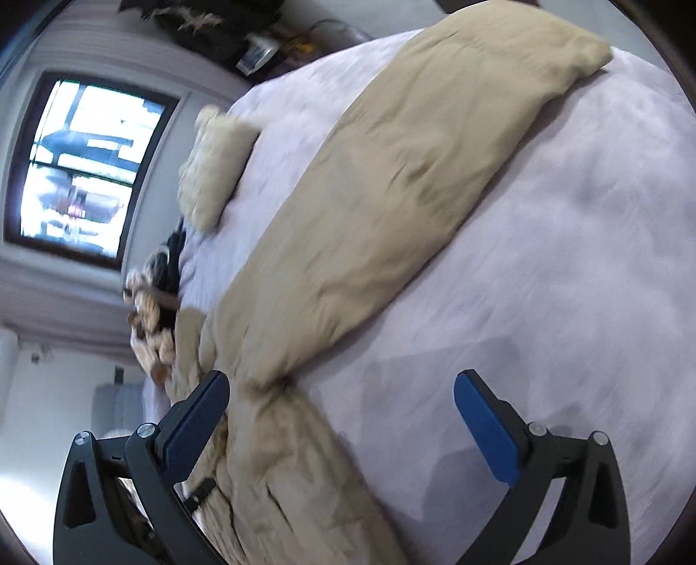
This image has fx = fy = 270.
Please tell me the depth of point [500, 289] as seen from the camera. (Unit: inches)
Point [500, 289] sits about 4.4 inches away.
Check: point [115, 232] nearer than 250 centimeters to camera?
Yes.
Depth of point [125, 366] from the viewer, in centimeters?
I'd estimate 166.1 centimeters.
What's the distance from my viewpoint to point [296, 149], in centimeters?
Its depth is about 30.3 centimeters.
